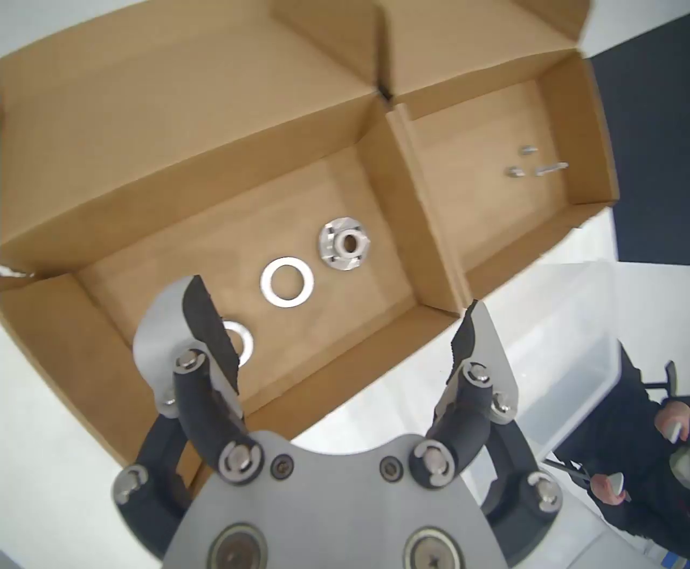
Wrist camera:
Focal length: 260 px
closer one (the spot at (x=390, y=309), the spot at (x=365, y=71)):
the spot at (x=365, y=71)
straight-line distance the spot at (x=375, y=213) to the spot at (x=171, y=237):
207 millimeters
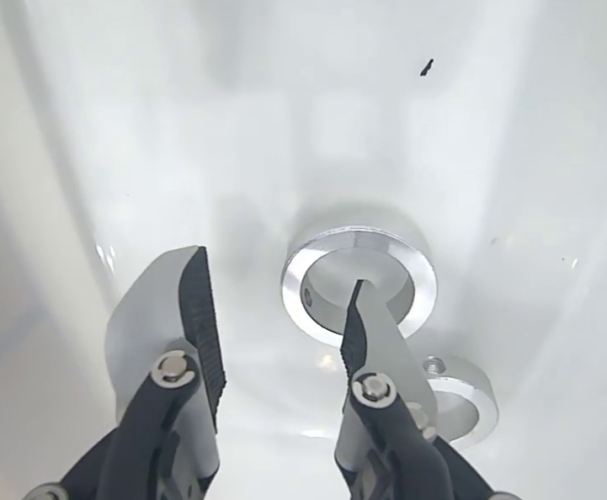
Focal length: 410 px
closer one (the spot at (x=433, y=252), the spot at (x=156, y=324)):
the spot at (x=156, y=324)
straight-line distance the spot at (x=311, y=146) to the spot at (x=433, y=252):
54 millimeters
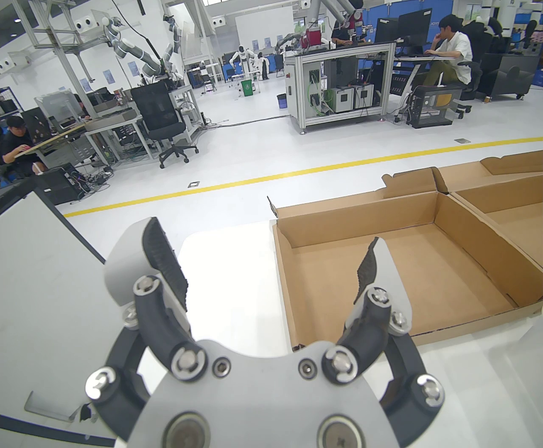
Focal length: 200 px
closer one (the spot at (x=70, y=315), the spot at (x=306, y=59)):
the spot at (x=70, y=315)
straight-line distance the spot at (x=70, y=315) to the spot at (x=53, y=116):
4186 millimeters
